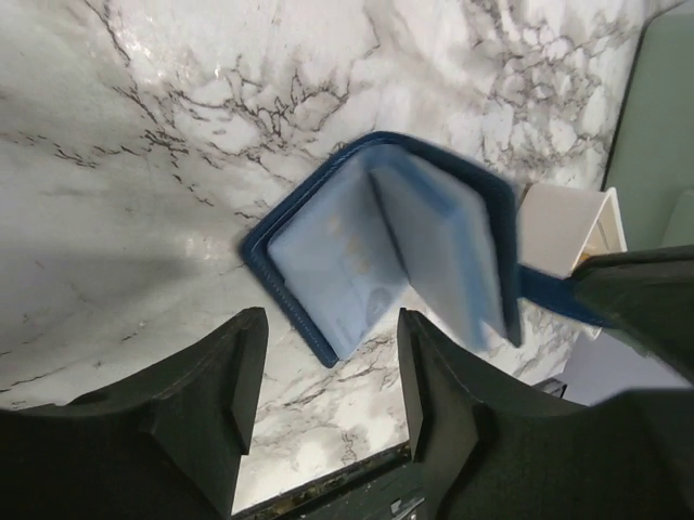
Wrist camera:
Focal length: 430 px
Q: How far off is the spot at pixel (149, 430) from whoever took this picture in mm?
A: Approximately 65 millimetres.
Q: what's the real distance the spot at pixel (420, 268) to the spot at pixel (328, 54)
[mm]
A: They're about 104 millimetres apart.
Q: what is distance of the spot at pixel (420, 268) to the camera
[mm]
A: Maybe 208 millimetres.
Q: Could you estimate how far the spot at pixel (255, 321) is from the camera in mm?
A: Estimated at 133 millimetres.
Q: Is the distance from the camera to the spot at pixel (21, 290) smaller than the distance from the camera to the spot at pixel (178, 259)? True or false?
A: True.
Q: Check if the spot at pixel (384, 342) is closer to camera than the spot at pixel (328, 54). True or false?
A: False.
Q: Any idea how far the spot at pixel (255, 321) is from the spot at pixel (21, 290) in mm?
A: About 68 millimetres, straight-line.
